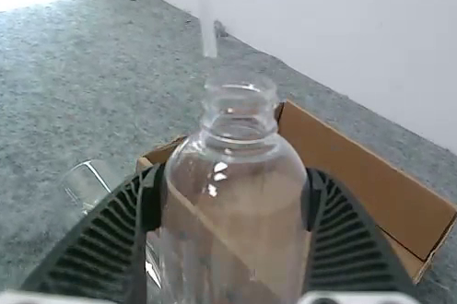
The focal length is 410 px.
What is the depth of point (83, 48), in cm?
48.0
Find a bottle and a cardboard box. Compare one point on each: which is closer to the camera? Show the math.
Bottle: at (234, 241), depth ≈ 11.0 cm
Cardboard box: at (415, 216), depth ≈ 29.8 cm
Depths: 11.0 < 29.8
Closer to the camera: bottle
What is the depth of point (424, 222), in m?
0.293
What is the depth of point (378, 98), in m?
0.499
